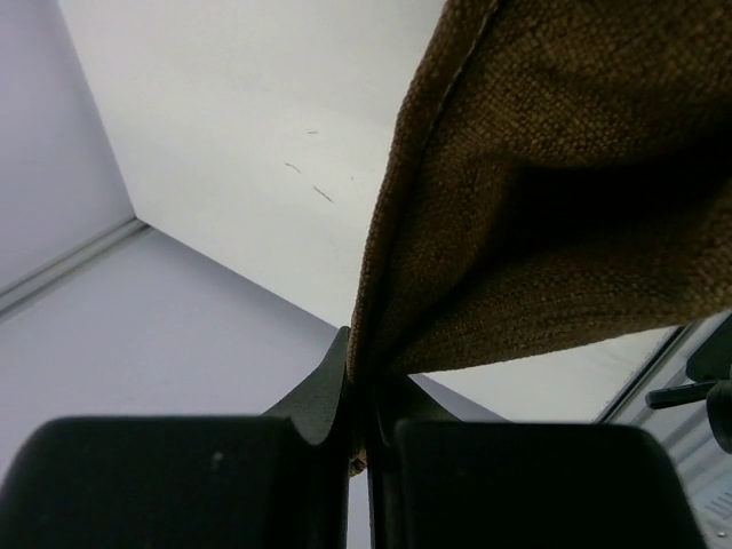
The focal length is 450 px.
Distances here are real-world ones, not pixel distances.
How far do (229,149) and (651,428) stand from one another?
0.50 metres

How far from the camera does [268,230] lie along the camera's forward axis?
1.778 ft

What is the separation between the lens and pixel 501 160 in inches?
4.03

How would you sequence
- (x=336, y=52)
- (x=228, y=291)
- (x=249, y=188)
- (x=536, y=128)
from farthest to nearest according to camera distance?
(x=228, y=291), (x=249, y=188), (x=336, y=52), (x=536, y=128)

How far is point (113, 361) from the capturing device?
557 millimetres

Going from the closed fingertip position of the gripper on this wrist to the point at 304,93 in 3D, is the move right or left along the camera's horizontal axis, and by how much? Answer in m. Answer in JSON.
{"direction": "left", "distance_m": 0.051}

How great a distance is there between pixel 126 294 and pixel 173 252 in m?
0.10

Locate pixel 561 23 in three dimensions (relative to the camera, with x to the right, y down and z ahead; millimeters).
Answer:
(38, -50, 87)

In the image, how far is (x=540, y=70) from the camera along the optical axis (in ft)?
0.30

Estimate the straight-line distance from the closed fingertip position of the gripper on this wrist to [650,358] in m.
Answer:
0.32

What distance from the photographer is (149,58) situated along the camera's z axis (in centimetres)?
47.4

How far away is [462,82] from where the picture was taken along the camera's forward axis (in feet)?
0.29

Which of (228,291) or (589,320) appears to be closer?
(589,320)

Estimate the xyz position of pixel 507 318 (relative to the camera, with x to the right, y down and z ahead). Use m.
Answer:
(0.036, 0.011, 0.115)

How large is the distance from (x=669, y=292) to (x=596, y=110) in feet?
0.14

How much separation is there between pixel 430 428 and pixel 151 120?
0.60m

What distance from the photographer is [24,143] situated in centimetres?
54.8

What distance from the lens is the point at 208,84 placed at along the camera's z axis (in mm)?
449

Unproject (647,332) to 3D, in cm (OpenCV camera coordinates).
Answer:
(22.0, 4.3, 34.9)

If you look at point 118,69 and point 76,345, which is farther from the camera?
point 76,345

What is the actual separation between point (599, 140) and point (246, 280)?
0.62m

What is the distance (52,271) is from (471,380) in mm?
593

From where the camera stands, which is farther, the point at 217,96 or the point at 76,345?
the point at 76,345

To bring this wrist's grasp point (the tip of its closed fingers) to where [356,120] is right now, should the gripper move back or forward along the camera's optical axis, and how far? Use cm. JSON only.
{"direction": "forward", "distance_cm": 23.0}

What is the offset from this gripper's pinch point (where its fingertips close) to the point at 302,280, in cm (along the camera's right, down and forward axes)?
(-7.8, -1.3, 41.8)

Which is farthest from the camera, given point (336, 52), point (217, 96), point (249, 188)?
point (249, 188)

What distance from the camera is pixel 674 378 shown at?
0.36 meters
